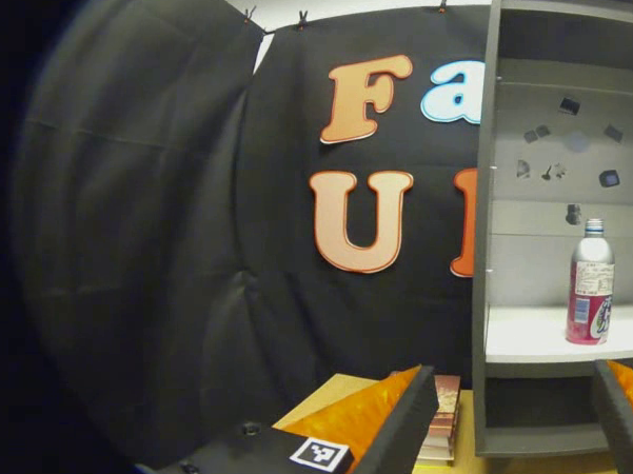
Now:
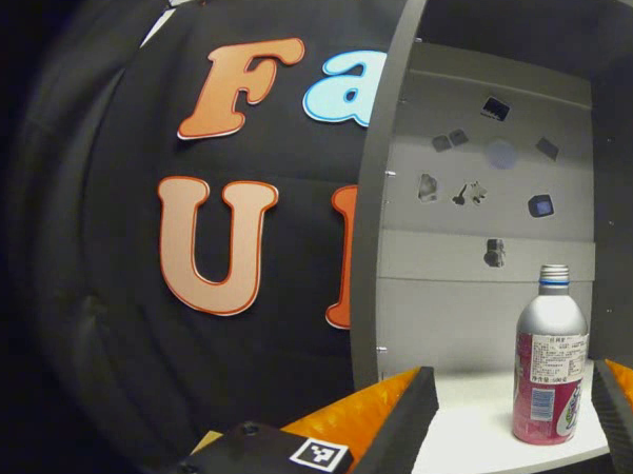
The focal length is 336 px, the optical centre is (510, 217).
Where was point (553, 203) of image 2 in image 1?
[619, 176]
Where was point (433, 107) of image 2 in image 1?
[521, 110]
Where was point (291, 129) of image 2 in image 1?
[415, 129]
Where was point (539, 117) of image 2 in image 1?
[606, 109]
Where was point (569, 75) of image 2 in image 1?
[629, 70]
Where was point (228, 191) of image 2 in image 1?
[372, 179]
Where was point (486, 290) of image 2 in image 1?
[567, 242]
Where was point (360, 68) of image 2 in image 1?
[462, 76]
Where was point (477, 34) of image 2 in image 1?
[546, 50]
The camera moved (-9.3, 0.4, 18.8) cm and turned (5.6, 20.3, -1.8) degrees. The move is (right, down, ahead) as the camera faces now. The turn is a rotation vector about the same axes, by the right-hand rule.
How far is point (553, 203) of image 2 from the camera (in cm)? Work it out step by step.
Match in image 1: (619, 176)
Lens distortion: too large to triangulate
Depth by eye ≈ 58.3 cm
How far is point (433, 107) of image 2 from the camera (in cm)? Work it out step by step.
Match in image 1: (521, 110)
Lens distortion: too large to triangulate
Depth by eye ≈ 53.4 cm
